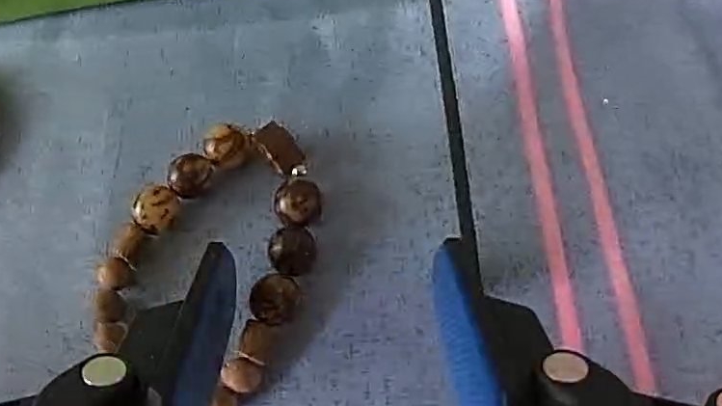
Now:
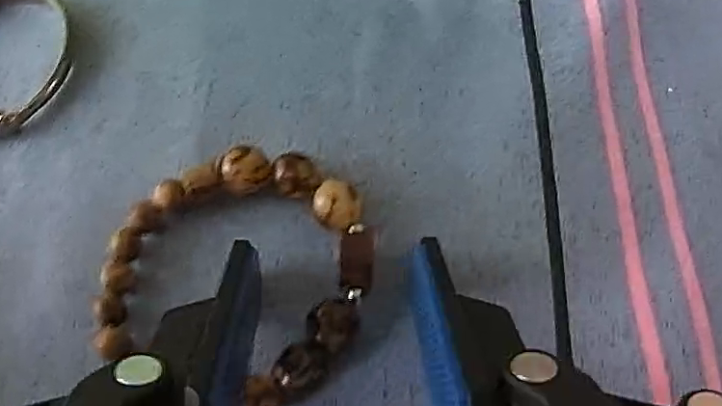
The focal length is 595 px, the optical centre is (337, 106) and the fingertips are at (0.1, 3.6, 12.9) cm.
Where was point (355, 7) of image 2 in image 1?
[260, 49]
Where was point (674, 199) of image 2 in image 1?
[611, 225]
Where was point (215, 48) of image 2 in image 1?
[124, 109]
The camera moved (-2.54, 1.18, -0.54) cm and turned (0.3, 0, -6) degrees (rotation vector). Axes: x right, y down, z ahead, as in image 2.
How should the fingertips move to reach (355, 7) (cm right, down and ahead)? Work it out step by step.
In image 1: (260, 49)
Lens distortion: small
Without the rotation = (260, 49) rotated by (-0.3, 0, 6) degrees = (266, 44)
Disparity in x = 266 - 355 = -89 px
Pixels from centre = 266 - 337 = -71 px
Depth = (focal length · move right - pixels from centre · move ahead) / disparity = (595 · (-2.54) - (-71) · (-0.54)) / (-89) = (-1511.3 - 38.34) / (-89) = -1549.64 / (-89) = 17.4 cm
Right of the camera = (x - centre x) · depth / focal length = (355 - 337) · 17.4 / 595 = 0.5 cm
Down from the camera = (y - centre y) · depth / focal length = (7 - 106) · 17.4 / 595 = -2.9 cm
From the fingertips = (right, down, depth) - fingertips = (0.5, -2.9, 17.4) - (0.1, 3.6, 12.9) = (0.4, -6.5, 4.5) cm
Between the fingers? no
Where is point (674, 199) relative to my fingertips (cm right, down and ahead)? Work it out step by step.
In image 1: (611, 225)
Lens distortion: too large to triangulate
Estimated depth ≈ 13.7 cm
Right of the camera ≈ 8.9 cm
Down from the camera ≈ 2.4 cm
From the fingertips = (right, down, depth) - fingertips = (8.9, 2.4, 13.7) - (0.1, 3.6, 12.9) = (8.8, -1.2, 0.8) cm
Between the fingers? no
